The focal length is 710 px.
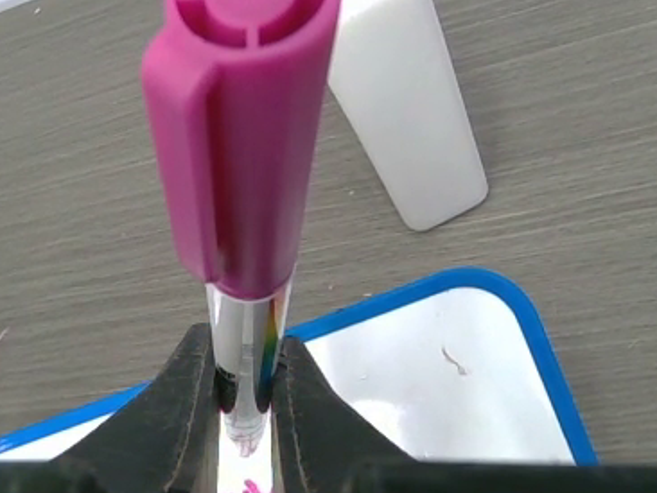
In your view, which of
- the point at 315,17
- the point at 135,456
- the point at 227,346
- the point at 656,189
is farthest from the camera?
the point at 656,189

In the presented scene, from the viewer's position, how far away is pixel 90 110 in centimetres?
51.3

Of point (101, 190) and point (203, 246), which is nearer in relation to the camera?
point (203, 246)

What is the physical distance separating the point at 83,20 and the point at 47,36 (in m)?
0.037

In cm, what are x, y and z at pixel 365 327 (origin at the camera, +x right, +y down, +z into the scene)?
(1.1, 2.5, 22.1)

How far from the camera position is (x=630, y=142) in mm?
360

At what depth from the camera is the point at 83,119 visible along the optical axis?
510 mm

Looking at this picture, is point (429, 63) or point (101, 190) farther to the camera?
point (101, 190)

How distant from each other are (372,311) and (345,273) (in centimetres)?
15.9

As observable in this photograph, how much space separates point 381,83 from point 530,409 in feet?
0.429

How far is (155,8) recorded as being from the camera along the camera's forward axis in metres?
0.539

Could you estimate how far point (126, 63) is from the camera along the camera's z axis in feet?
1.707

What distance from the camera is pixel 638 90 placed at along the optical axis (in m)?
0.371

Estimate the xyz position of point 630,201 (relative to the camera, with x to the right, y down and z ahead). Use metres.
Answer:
(0.142, -0.021, 0.347)

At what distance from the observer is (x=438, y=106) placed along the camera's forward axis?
291mm

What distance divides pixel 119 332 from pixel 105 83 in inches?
8.25

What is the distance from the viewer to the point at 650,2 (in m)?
0.391

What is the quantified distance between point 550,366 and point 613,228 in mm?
153

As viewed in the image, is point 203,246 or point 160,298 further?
point 160,298

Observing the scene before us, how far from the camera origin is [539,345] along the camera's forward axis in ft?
0.703

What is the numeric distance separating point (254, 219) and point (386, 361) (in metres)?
0.161

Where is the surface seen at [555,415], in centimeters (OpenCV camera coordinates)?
(6.6, 4.9, 21.1)

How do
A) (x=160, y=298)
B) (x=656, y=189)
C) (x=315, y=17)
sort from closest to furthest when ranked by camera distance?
(x=315, y=17)
(x=656, y=189)
(x=160, y=298)
